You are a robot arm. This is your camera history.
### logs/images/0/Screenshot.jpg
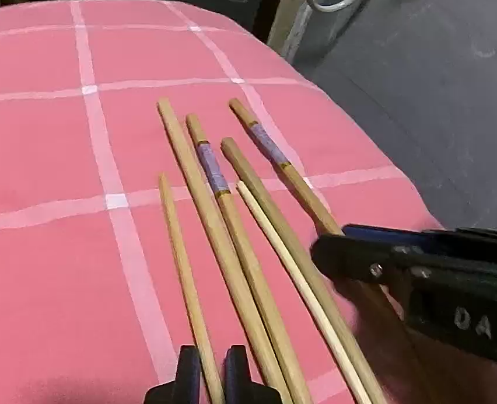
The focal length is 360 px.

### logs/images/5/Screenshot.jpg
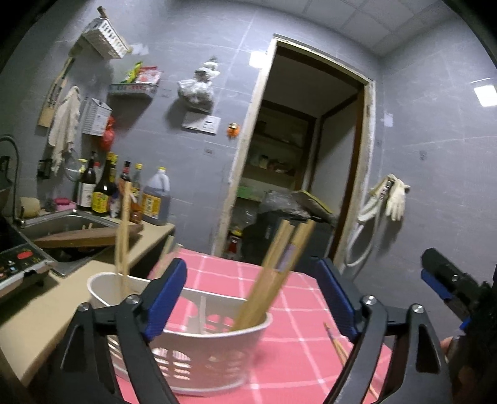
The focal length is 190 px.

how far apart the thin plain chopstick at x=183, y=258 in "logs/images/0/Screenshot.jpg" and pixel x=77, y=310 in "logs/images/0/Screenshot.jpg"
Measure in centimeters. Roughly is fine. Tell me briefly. Somewhere around 5 cm.
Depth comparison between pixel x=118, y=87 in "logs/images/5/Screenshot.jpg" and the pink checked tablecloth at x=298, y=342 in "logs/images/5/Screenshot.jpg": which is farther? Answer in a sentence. Pixel x=118, y=87 in "logs/images/5/Screenshot.jpg" is further.
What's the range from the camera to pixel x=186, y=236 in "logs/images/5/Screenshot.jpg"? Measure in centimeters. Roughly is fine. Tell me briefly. 88 cm, roughly.
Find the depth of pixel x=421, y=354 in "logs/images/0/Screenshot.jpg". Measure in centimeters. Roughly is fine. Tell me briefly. Close to 14 cm.
